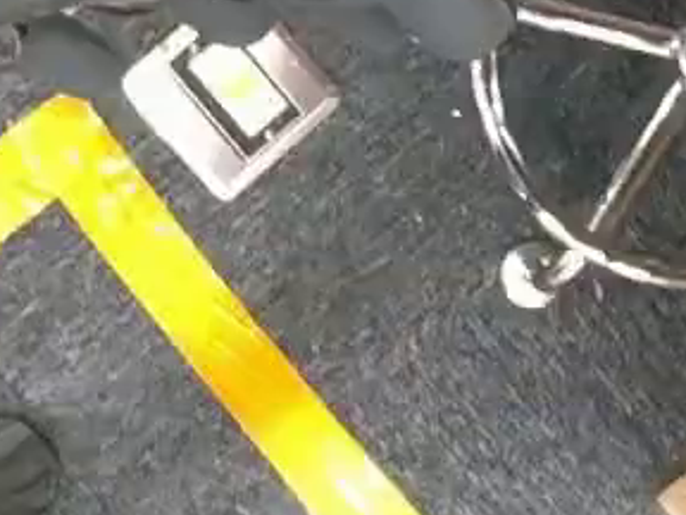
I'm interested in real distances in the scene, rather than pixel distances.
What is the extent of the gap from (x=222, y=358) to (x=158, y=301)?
6.7cm

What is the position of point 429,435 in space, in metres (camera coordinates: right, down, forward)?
(0.067, 0.142, 0.813)

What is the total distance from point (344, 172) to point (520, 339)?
7.54 inches

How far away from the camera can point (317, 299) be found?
79.7 cm

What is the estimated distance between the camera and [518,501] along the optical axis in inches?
32.45

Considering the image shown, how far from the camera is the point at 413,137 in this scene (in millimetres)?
795

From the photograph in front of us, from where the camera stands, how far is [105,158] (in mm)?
775

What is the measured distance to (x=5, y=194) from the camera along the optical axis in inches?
30.36

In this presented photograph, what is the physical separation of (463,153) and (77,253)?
306 mm

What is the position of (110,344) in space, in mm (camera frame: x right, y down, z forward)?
(-183, 68, 785)

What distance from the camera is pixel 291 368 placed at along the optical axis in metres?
0.800

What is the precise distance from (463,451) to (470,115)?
263mm

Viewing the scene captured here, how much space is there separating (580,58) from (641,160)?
0.121m

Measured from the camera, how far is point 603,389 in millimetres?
826

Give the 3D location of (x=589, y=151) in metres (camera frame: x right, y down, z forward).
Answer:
(0.188, -0.080, 0.814)

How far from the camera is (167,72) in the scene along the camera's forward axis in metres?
0.773

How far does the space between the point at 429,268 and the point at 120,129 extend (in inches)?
10.25

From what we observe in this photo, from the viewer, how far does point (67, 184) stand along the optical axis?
77.4 centimetres
